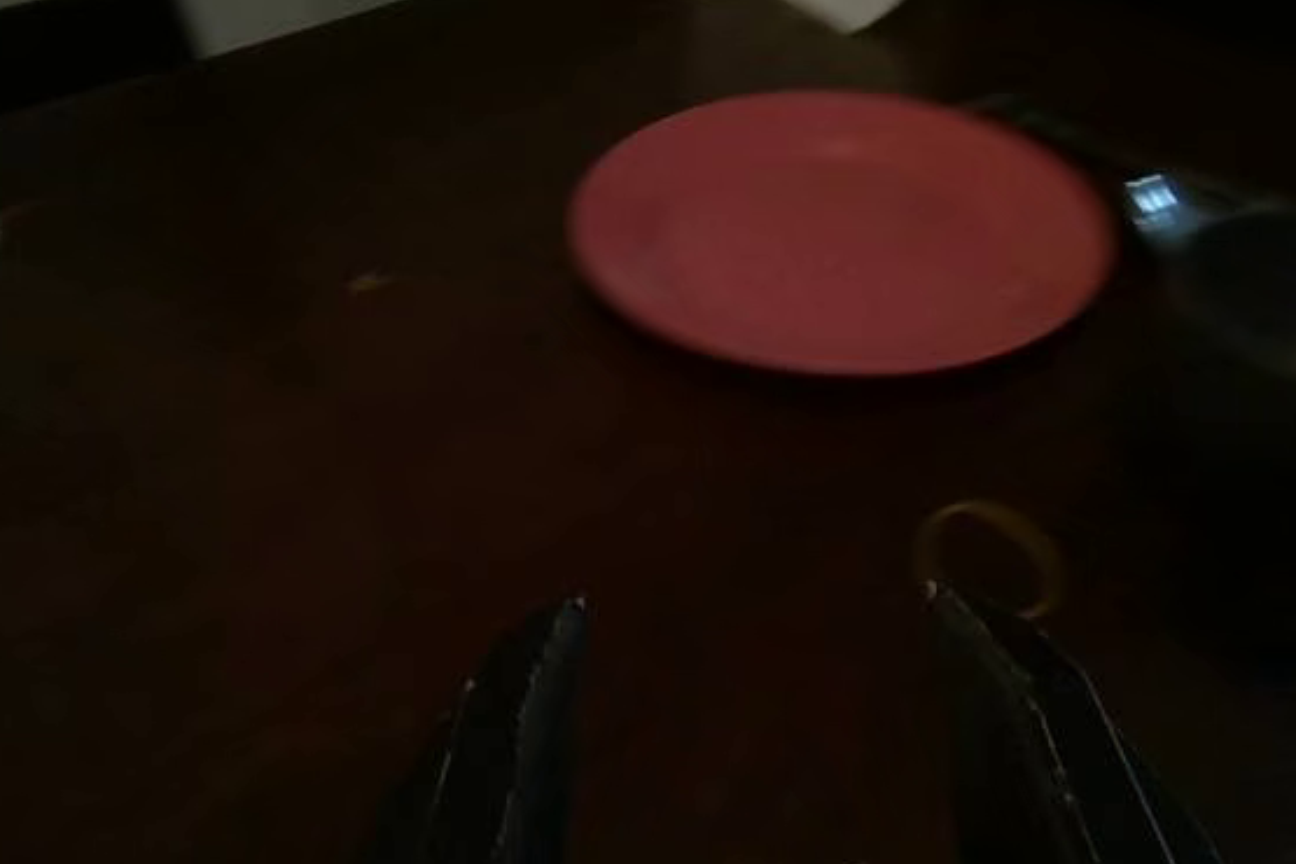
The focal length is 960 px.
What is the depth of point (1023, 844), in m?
0.076
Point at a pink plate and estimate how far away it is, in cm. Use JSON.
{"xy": [844, 225], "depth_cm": 39.2}
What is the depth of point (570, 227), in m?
0.390
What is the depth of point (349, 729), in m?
0.234
